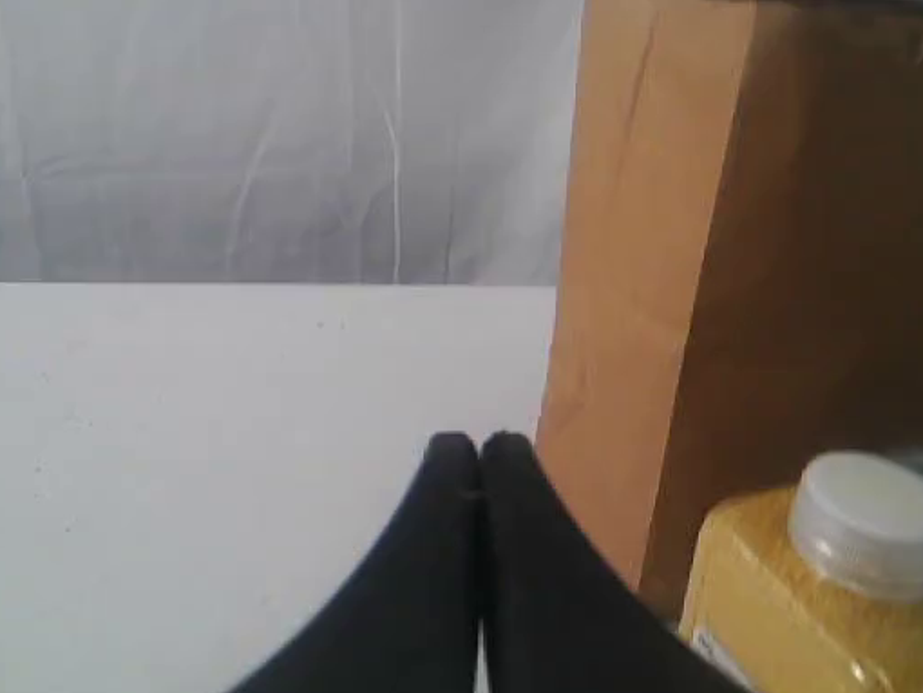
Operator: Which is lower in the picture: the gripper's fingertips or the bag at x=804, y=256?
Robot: The gripper's fingertips are lower in the picture.
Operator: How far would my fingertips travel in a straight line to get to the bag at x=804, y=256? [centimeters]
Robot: I estimate 27.1 cm.
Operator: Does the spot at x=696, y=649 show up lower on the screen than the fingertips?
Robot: Yes.
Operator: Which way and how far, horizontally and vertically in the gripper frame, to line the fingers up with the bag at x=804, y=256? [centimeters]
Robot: Move the gripper 13.2 cm to the right and 5.1 cm down.
